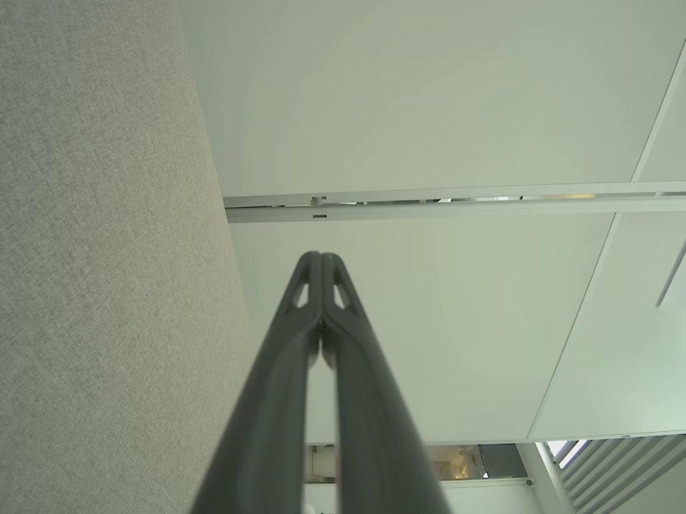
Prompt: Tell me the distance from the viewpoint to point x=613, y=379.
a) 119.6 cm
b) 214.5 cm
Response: a

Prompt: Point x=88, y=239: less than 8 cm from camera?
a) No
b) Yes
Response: a

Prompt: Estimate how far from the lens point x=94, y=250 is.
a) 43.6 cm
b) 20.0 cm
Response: b

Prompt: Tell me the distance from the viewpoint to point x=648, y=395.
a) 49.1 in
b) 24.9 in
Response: a

